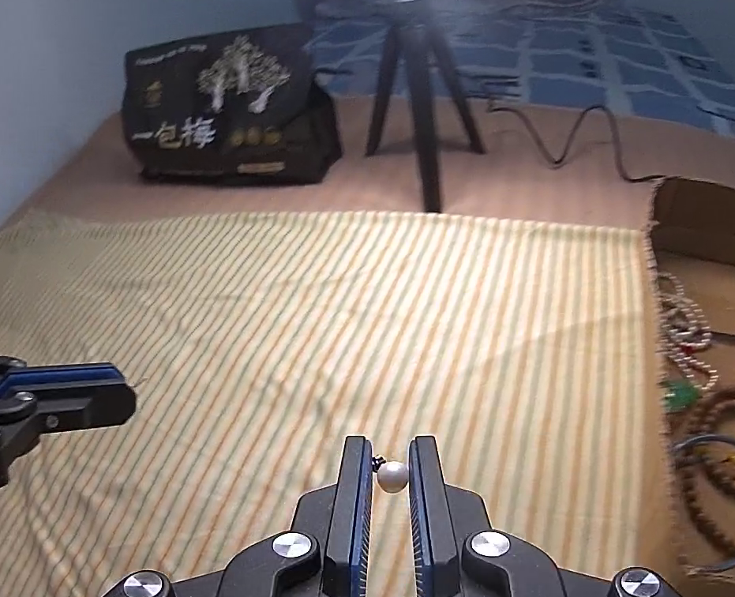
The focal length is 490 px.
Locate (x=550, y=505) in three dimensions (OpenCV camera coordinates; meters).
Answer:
(0.086, 0.098, 0.204)

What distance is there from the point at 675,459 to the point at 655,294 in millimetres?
85

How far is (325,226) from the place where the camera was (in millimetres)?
383

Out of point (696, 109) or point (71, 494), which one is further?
point (696, 109)

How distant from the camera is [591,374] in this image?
0.252 metres

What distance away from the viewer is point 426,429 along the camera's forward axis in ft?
0.803

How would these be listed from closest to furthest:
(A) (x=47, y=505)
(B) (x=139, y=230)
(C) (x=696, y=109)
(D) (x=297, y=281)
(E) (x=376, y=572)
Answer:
(E) (x=376, y=572) → (A) (x=47, y=505) → (D) (x=297, y=281) → (B) (x=139, y=230) → (C) (x=696, y=109)

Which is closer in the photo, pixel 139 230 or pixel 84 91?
pixel 139 230

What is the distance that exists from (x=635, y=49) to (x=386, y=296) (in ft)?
2.751

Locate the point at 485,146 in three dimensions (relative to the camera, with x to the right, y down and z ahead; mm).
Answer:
(117, -154, 463)

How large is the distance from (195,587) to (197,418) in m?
0.219

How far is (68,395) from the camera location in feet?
0.508

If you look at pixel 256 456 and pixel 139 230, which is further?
pixel 139 230

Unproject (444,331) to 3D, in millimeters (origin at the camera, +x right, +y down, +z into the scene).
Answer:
(46, 20, 292)

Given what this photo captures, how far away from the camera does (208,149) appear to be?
0.449 m

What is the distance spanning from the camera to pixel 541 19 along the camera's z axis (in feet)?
3.012

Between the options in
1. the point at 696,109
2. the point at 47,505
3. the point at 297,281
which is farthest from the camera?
the point at 696,109

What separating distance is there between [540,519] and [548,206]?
0.260 metres

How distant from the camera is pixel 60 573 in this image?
202 mm

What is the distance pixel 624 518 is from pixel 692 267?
7.74 inches

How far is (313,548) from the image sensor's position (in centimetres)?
7.2

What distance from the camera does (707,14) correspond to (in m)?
1.058

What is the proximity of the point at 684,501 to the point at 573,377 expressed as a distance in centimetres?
9.6
